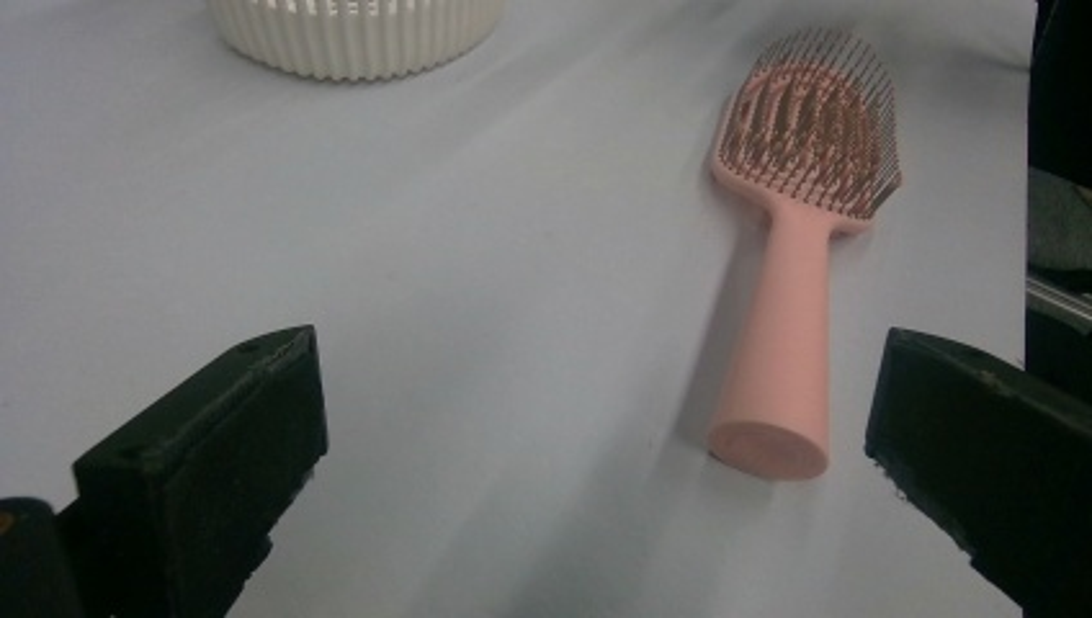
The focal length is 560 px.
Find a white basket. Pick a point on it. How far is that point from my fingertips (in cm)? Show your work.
Where the fingertips would meet: at (593, 346), depth ≈ 11.4 cm
White basket: at (328, 39), depth ≈ 22.9 cm
Ahead = object depth - fingertip depth = 22.9 - 11.4 = 11.5 cm
Right of the fingertips ≈ -9.9 cm
Down from the fingertips ≈ -11.8 cm
Total distance = √(ahead² + right² + down²) = √(11.5² + (-9.9)² + (-11.8)²) = 19.2 cm
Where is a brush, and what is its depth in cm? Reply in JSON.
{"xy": [804, 158], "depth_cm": 23.7}
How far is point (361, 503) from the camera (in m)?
0.15
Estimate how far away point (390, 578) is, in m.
0.14
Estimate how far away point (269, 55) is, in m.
0.24
